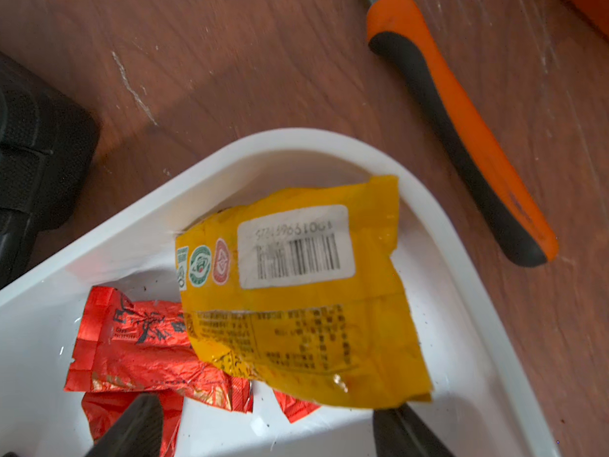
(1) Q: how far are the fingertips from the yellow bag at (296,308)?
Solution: ~31 mm.
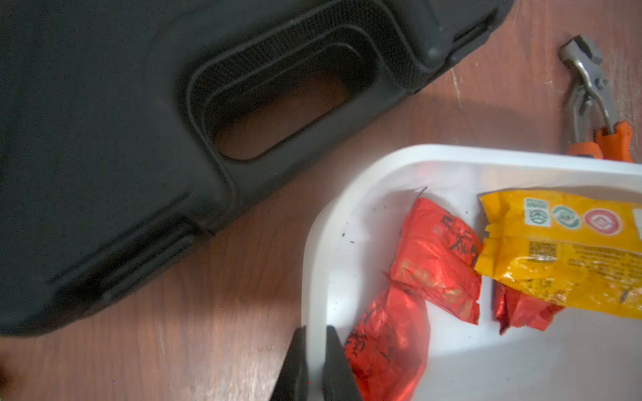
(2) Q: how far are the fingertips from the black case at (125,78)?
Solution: ~105 mm.
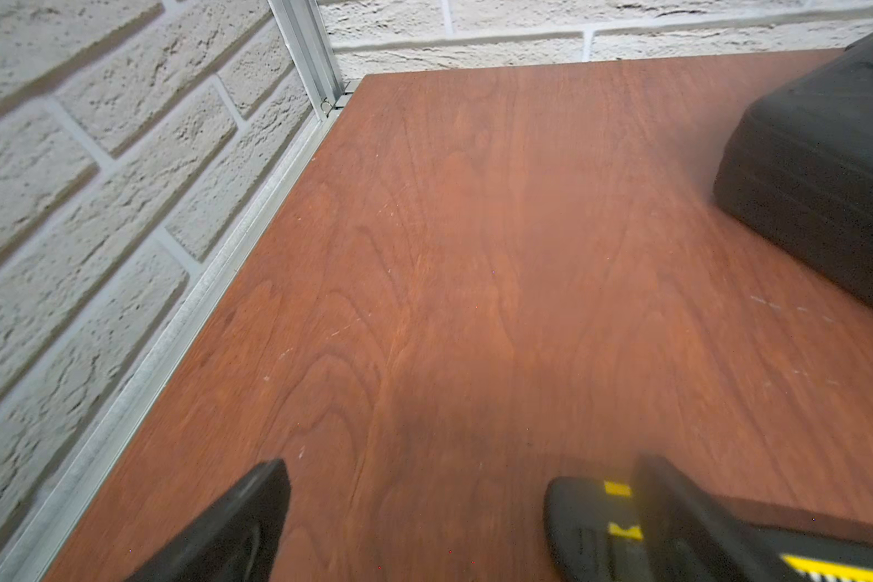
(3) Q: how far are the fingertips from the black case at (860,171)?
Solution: ~201 mm.
